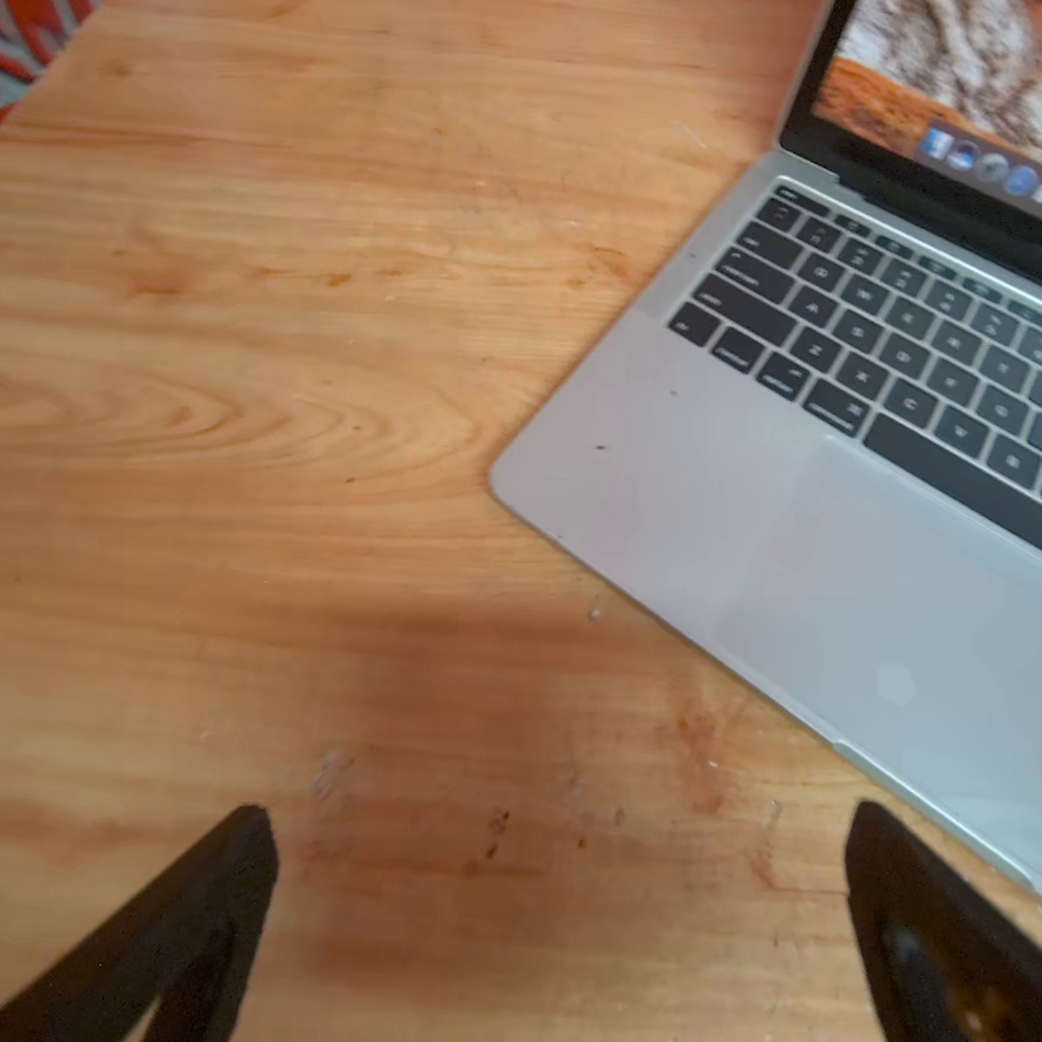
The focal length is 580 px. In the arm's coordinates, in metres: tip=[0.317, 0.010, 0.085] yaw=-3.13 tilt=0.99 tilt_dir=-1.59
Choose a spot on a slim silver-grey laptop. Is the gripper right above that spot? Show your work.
Slim silver-grey laptop: at (961, 443)
Where the gripper would land: (540, 845)
Error right in the picture ≈ 0.148 m
Error up in the picture ≈ 0.115 m
Picture right, in the arm's axes = (cos(yaw), sin(yaw)) = (cos(-3.13), sin(-3.13)) = (-1.000, -0.012)
Picture up, in the arm's axes = (-sin(yaw), cos(yaw)) = (0.012, -1.000)
Move = error right · picture right + error up · picture up = 0.148 · (-1.000, -0.012) + 0.115 · (0.012, -1.000) = (-0.147, -0.117) m
Goal = tip + move = (0.317, 0.010) + (-0.147, -0.117) = (0.170, -0.107) m
Distance to move = √((-0.147)² + (-0.117)²) = 0.188 m
Lined up (within 0.02 m)? 0.188 ≥ 0.02, so no
